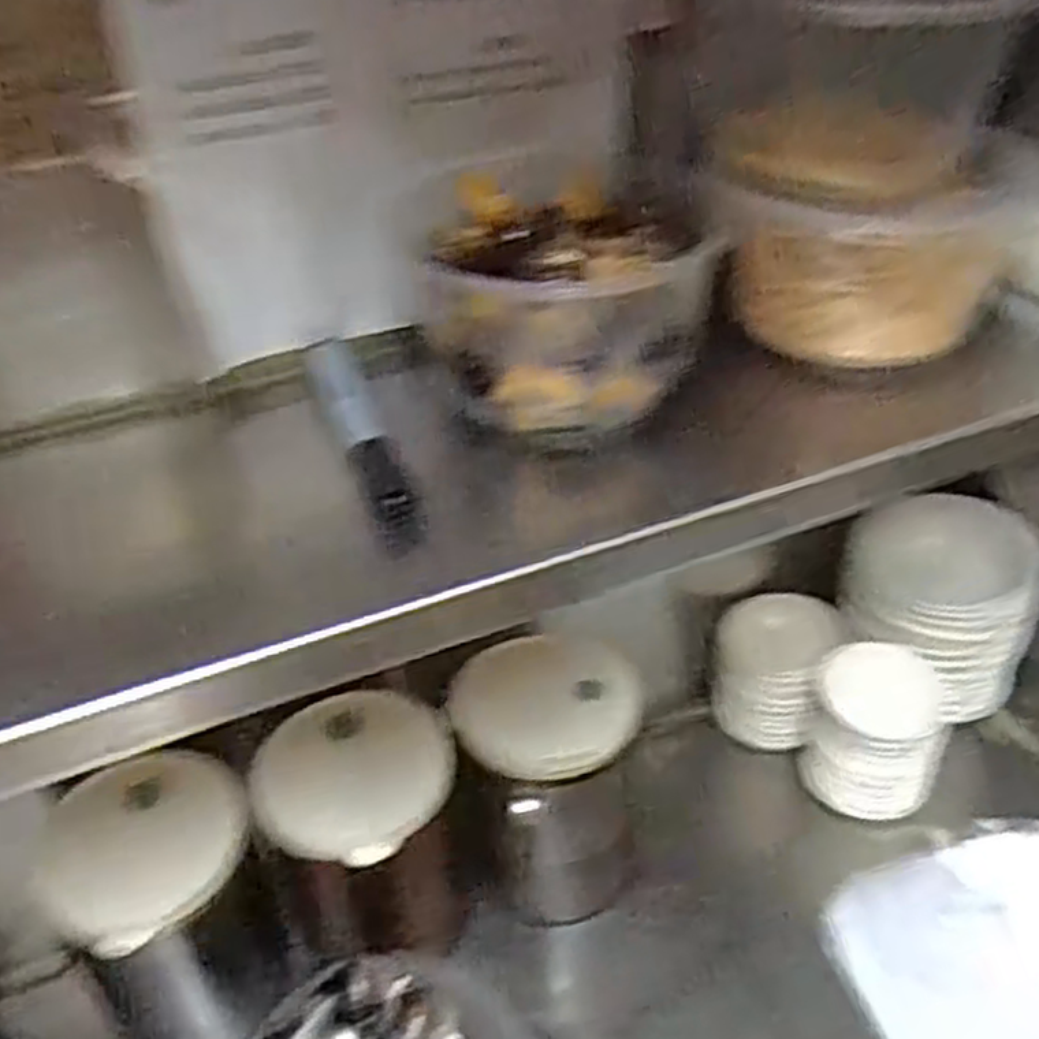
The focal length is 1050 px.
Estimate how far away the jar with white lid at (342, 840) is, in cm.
57.5
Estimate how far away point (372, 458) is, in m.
0.42
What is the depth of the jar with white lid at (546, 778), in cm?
59.7
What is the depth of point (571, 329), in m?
0.40
